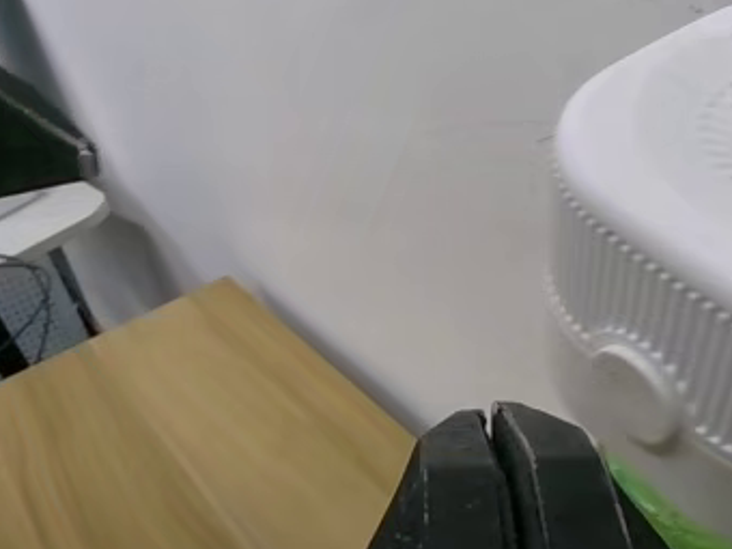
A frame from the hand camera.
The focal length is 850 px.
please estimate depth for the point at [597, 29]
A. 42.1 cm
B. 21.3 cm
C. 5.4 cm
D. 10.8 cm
B
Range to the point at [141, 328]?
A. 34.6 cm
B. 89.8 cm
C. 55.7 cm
C
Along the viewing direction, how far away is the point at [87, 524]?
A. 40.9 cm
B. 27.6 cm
A
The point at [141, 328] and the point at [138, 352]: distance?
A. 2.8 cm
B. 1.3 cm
A
